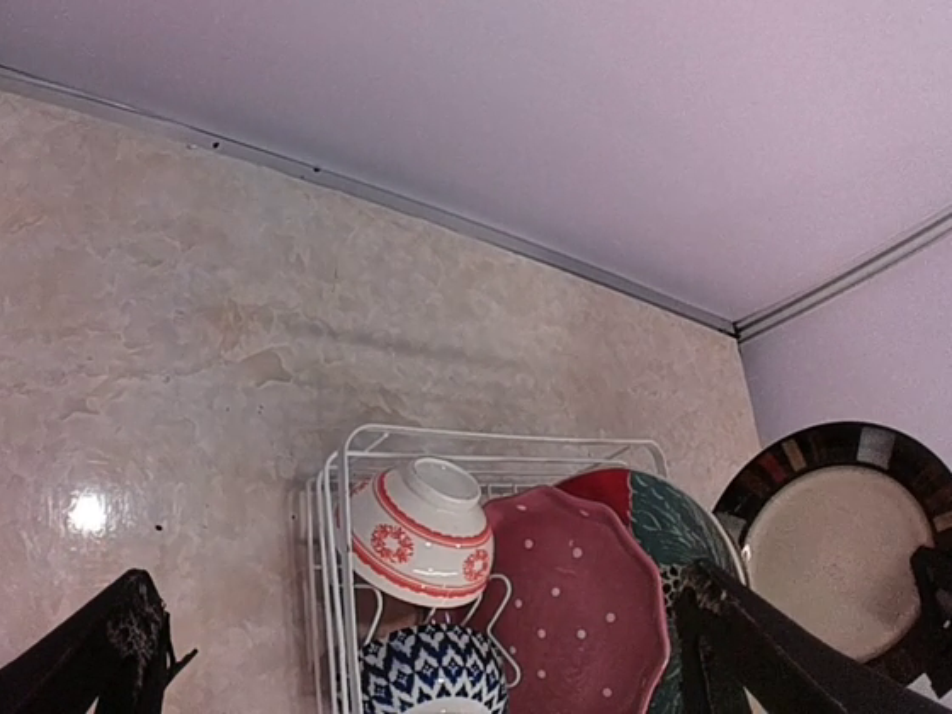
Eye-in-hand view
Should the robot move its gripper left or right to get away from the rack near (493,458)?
left
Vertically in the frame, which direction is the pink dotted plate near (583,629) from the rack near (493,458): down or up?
down
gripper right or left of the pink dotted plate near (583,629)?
left
